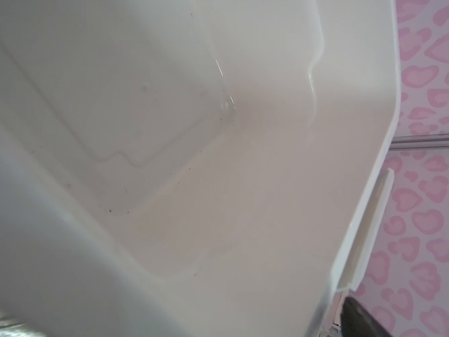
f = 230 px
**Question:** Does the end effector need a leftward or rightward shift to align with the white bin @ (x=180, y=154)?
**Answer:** Left

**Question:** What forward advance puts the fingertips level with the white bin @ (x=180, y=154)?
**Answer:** 16.5 cm

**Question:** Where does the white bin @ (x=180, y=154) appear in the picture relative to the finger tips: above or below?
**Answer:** Above

